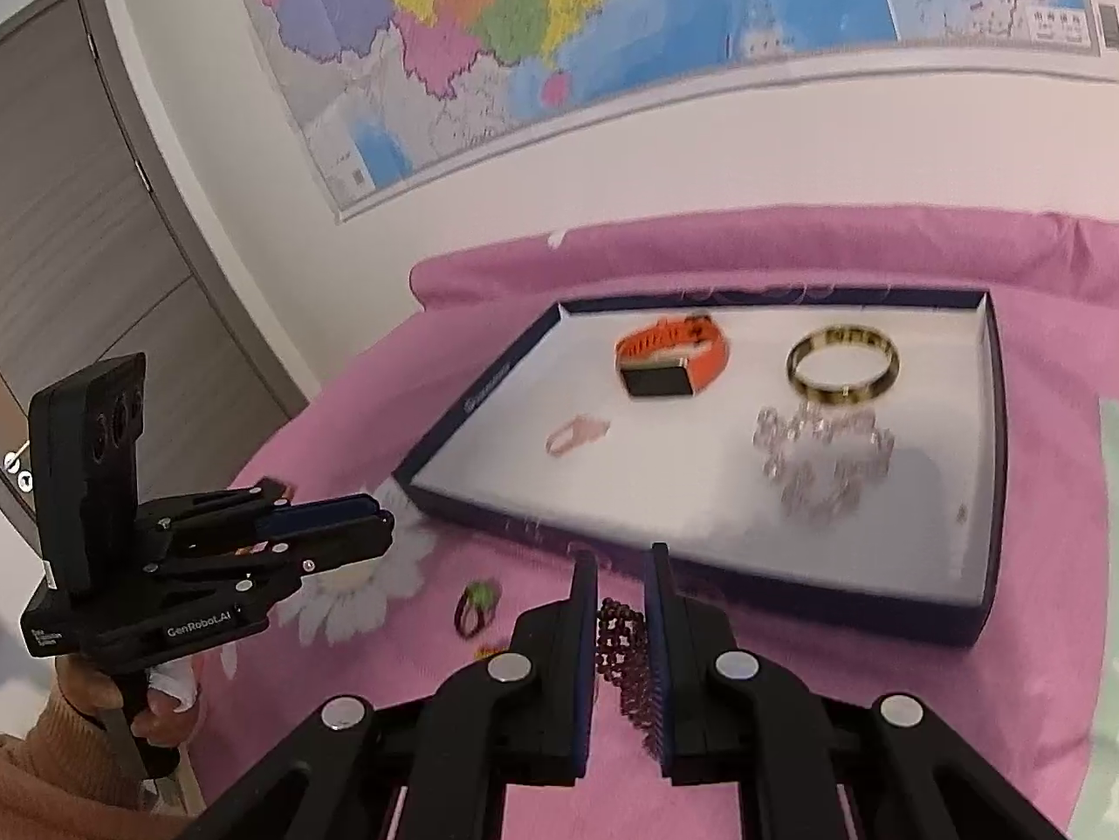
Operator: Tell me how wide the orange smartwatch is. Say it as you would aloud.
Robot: Six centimetres
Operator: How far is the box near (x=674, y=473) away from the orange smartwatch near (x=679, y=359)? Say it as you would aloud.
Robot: Seven centimetres
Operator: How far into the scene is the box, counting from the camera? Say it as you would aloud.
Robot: Twenty-six centimetres
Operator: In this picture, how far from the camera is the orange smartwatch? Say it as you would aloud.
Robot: Twenty-eight centimetres
